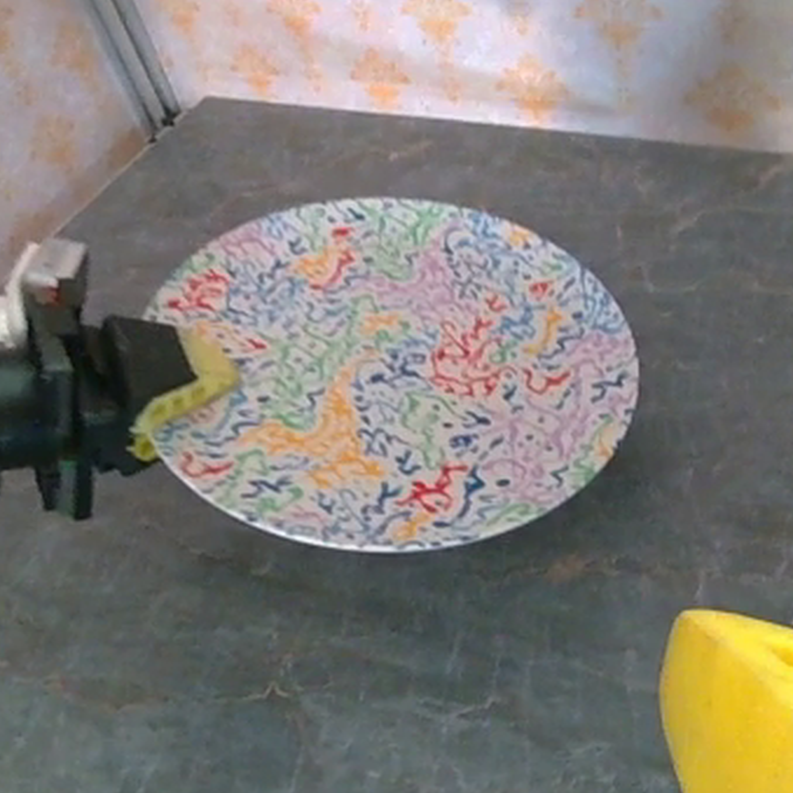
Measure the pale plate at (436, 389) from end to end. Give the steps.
Actual span ≈ 19.0 cm
Edge pixels: (242, 375), (637, 375)
Apparent span = 637 - 242 = 395 px
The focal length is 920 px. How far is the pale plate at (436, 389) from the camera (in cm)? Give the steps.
Distance = focal length · actual span / apparent span = 920 · 19.0 / 395 = 44.3 cm
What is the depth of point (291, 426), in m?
0.43
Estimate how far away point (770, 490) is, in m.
0.43
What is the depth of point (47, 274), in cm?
45.3
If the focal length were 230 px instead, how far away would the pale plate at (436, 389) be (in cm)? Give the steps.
Distance = focal length · actual span / apparent span = 230 · 19.0 / 395 = 11.1 cm
